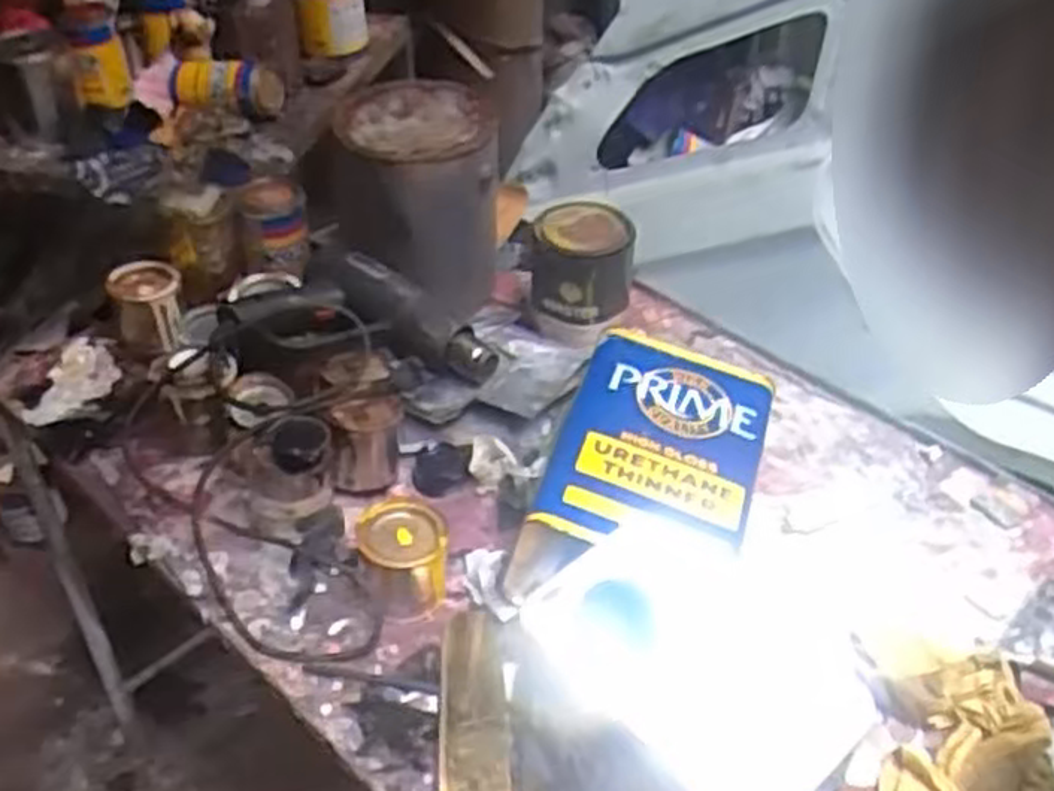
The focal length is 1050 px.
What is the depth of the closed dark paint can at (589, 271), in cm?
109.6
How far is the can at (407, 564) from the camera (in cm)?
86.0
